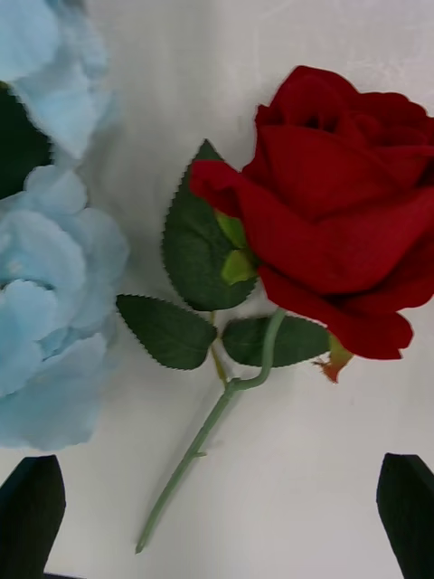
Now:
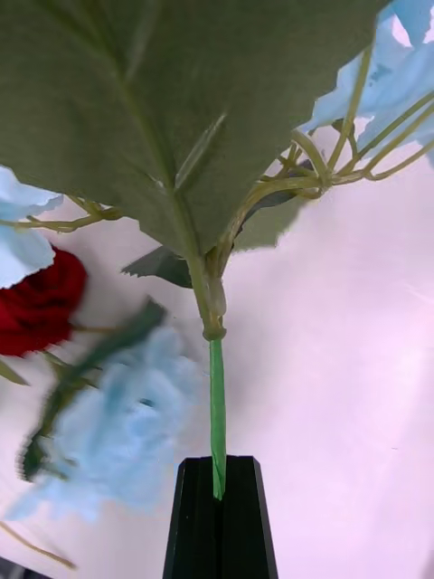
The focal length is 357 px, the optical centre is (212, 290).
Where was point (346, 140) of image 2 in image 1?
out of view
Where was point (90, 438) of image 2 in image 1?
out of view
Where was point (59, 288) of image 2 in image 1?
out of view
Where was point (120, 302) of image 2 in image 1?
out of view
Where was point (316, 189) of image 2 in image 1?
out of view
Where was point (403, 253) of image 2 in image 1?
out of view
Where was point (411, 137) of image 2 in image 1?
out of view
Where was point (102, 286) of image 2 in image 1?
out of view
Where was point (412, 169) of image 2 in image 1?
out of view
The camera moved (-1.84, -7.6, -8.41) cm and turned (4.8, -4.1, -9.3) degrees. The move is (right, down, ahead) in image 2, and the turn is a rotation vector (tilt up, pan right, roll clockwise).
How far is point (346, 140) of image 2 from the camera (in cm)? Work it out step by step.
Same point in image 1: out of view, so can't triangulate
Depth ≈ 17.7 cm
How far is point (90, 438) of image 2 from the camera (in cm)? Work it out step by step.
Same point in image 1: out of view, so can't triangulate
Depth ≈ 20.3 cm
